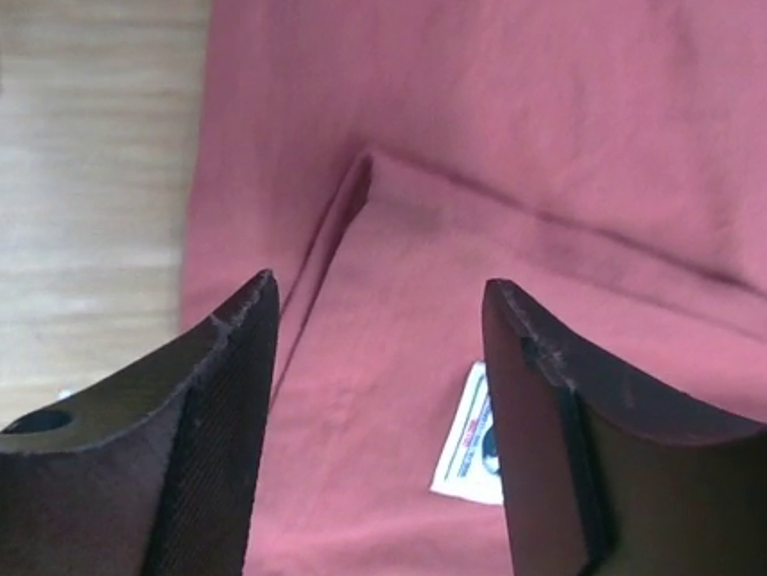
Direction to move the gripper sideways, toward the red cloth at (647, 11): right.
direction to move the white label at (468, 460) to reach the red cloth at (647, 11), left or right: right
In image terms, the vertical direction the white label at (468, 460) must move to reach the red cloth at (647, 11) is up.
